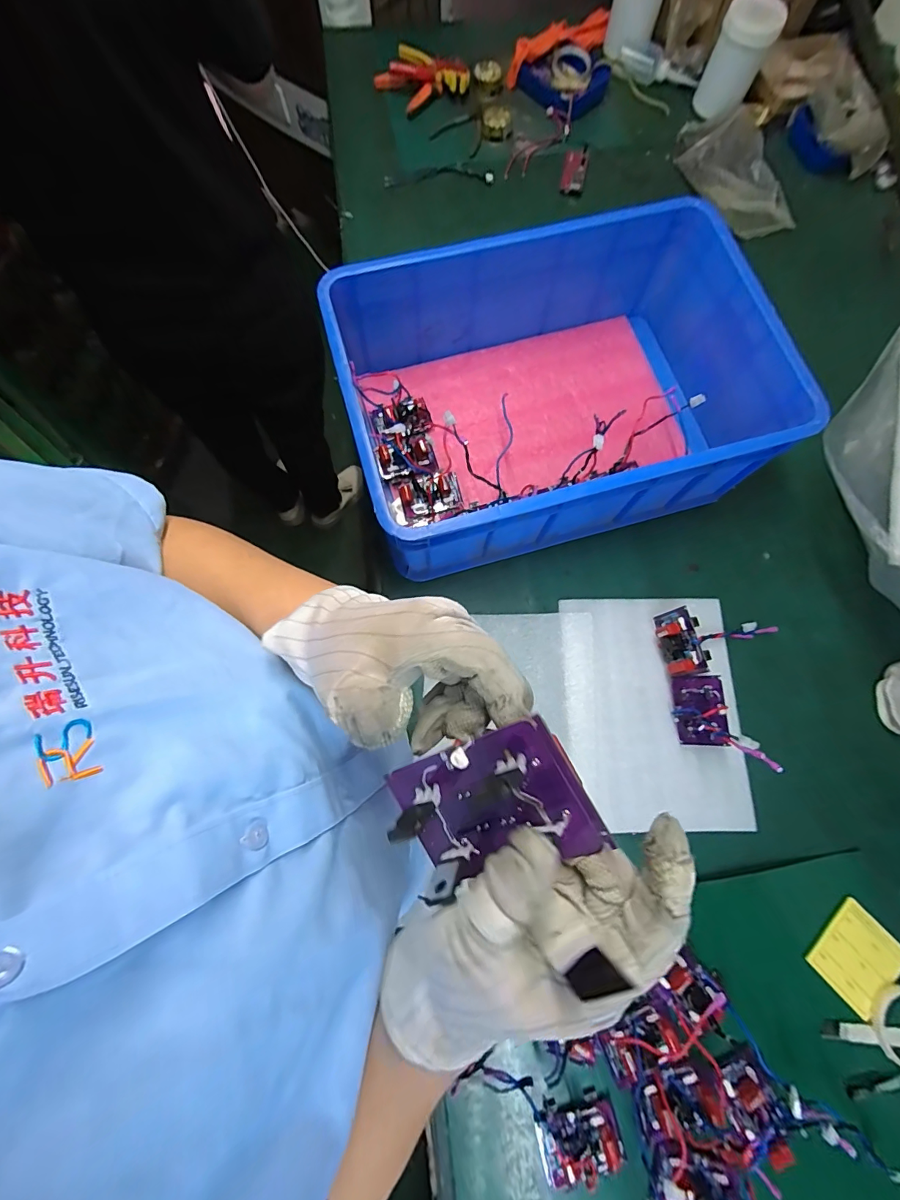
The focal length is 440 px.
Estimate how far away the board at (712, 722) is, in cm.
59.6
